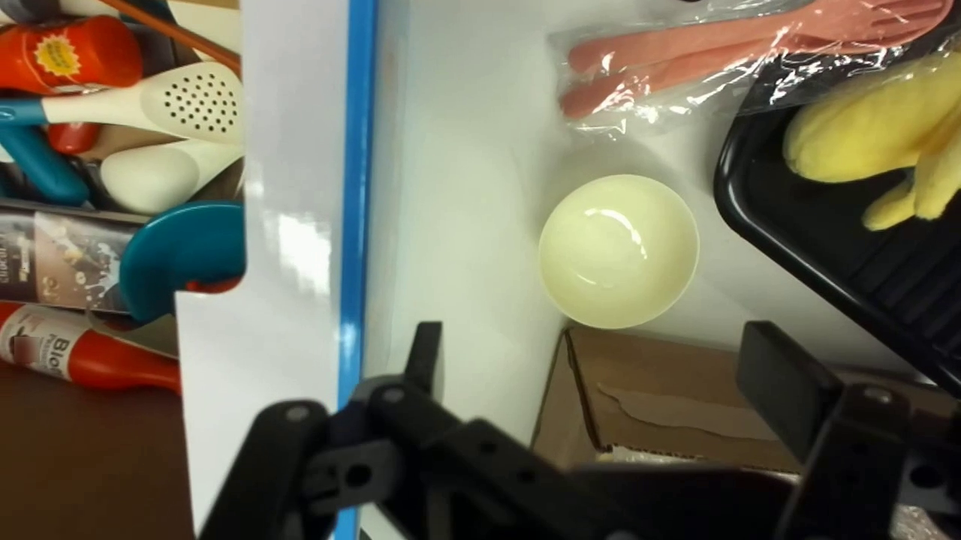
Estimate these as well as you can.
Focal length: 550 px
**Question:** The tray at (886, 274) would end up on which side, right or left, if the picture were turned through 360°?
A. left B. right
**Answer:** B. right

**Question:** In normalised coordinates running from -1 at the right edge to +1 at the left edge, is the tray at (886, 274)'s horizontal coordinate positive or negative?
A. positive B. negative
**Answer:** B. negative

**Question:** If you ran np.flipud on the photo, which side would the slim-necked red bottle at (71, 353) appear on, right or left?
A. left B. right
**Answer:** A. left

